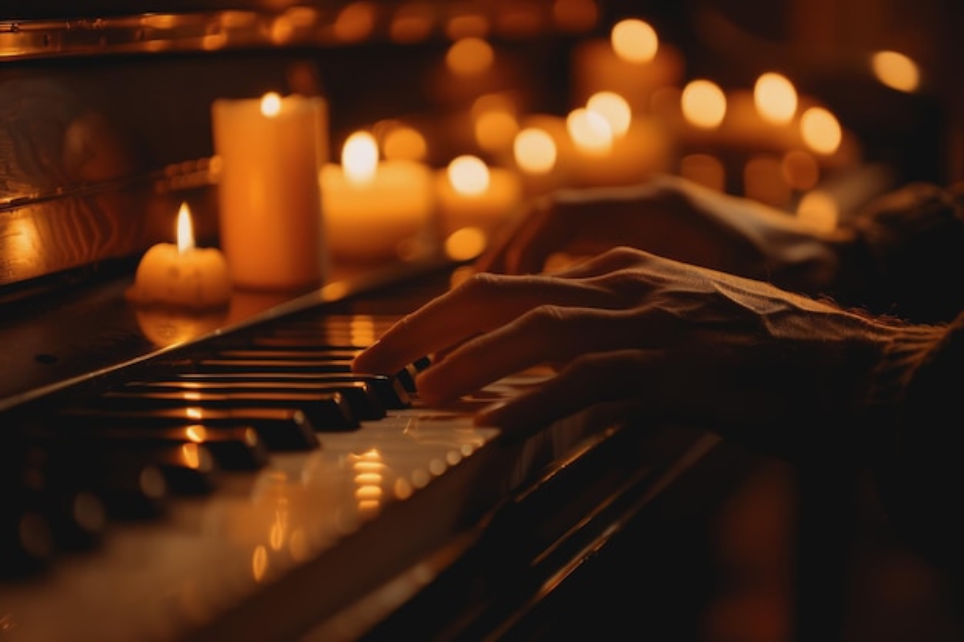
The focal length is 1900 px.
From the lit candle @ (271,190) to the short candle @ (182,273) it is 2.6 inches.
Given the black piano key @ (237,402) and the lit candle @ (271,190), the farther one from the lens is the lit candle.
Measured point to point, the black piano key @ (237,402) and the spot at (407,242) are 11.8 inches apart.
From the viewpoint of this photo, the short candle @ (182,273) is 30.7 inches away.
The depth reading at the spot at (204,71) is 35.0 inches.
